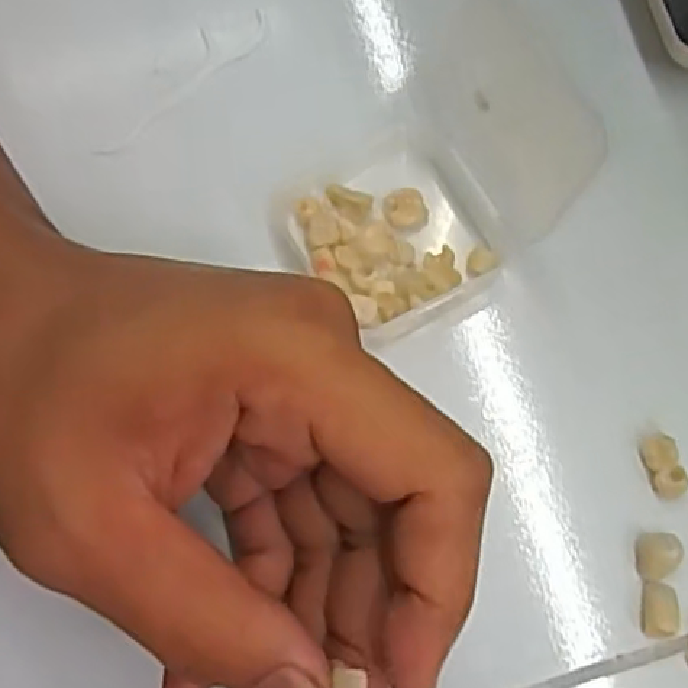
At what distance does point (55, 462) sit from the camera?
6.90 inches

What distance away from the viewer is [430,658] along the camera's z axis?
0.178 meters

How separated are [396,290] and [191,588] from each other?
0.105 m

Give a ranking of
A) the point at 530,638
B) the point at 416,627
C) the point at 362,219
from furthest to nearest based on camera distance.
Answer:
the point at 362,219 > the point at 530,638 > the point at 416,627

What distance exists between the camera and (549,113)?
0.689ft

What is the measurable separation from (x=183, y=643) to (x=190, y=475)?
34 mm

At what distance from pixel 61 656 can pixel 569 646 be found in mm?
137

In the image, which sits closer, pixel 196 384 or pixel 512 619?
pixel 196 384

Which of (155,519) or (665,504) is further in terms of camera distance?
(665,504)

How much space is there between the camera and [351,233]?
257 mm

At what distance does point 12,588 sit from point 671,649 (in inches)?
7.10

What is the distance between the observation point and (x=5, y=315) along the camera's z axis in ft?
0.639

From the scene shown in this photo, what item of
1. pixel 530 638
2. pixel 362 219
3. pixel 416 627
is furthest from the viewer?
pixel 362 219

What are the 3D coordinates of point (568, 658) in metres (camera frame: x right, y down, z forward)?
(0.061, 0.084, 0.231)

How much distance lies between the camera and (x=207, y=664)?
0.186 metres

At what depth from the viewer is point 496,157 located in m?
0.235

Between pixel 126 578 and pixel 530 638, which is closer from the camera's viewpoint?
pixel 126 578

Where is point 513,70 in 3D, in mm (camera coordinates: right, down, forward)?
(44, -70, 216)

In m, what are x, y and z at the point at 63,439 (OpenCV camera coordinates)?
(-0.055, 0.019, 0.177)

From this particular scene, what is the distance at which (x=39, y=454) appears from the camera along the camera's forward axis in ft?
0.577

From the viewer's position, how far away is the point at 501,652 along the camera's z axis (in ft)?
0.766

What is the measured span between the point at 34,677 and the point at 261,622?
0.300ft

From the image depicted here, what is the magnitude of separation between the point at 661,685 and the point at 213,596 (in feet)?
0.417
